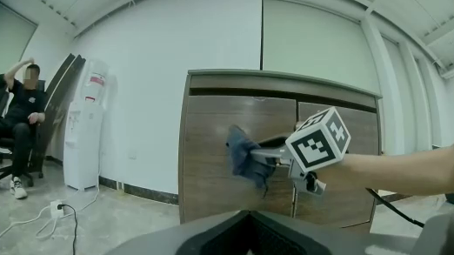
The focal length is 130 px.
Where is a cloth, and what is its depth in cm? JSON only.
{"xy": [245, 166], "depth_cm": 31.0}
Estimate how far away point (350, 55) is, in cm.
108.5
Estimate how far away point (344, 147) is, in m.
0.171
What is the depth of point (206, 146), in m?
0.393
